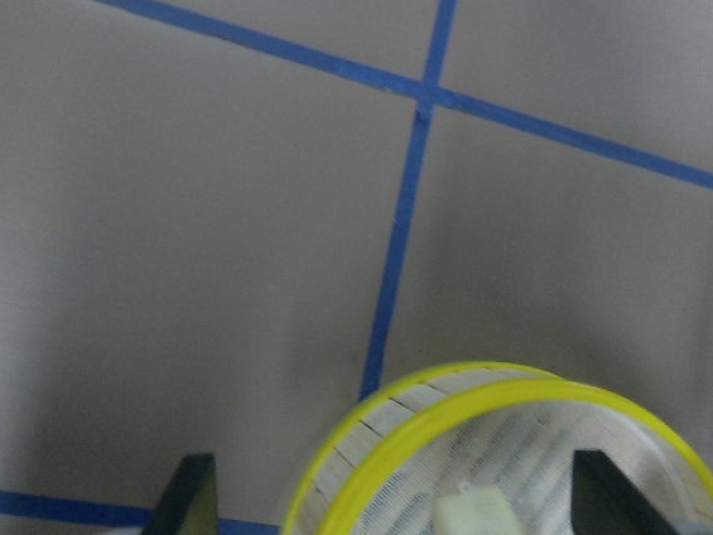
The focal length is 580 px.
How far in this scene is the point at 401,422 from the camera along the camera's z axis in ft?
0.817

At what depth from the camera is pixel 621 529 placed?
0.401ft

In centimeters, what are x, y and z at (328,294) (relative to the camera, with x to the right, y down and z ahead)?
(-1.4, 1.4, 30.2)

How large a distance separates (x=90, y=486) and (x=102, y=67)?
0.653 feet

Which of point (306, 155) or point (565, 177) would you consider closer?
point (306, 155)

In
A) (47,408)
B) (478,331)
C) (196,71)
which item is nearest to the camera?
(47,408)

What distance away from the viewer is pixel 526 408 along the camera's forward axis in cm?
29.5

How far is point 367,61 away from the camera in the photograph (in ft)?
1.023

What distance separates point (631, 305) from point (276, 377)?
21.1 cm

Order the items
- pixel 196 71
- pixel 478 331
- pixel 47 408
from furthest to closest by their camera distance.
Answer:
pixel 478 331, pixel 196 71, pixel 47 408

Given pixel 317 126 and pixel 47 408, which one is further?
pixel 317 126

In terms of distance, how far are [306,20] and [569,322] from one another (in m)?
0.221

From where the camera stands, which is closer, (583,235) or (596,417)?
(596,417)

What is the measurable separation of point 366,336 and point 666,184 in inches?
8.20

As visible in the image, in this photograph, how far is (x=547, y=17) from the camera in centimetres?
34.0

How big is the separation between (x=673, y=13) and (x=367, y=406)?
0.306 m

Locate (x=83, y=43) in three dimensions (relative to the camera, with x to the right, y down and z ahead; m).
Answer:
(-0.132, -0.108, 0.277)

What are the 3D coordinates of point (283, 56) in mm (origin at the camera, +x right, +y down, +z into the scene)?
(-38, -110, 301)

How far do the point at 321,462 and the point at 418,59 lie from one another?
0.710ft

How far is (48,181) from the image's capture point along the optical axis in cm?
27.1

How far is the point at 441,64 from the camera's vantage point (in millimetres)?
322

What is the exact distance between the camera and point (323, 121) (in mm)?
305

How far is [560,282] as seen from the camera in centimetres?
33.6
